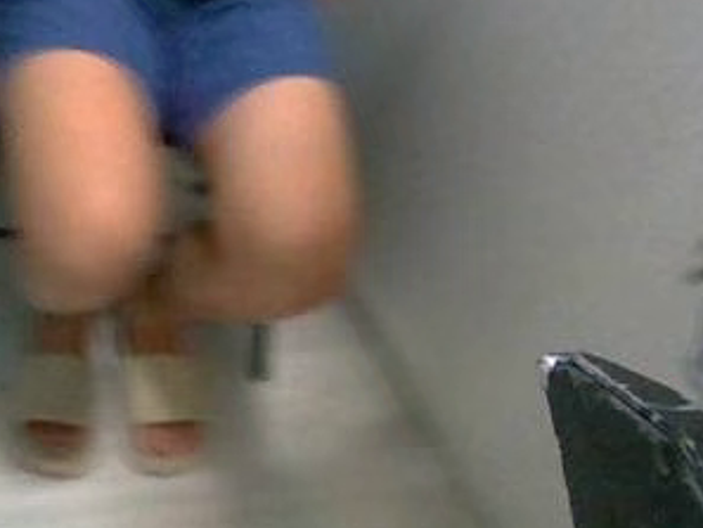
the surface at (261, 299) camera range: 34.3 inches
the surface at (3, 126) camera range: 32.5 inches
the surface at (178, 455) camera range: 43.3 inches
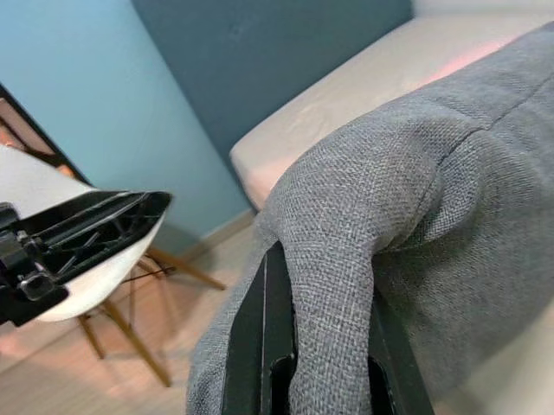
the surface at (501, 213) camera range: 4.3 inches
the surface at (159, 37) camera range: 35.4 inches
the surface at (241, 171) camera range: 37.4 inches
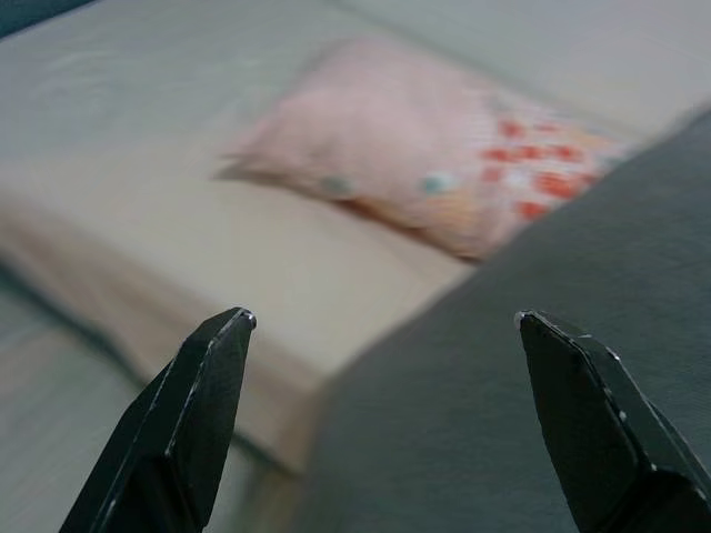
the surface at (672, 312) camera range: 5.3 inches
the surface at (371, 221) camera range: 22.0 inches
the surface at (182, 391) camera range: 3.0 inches
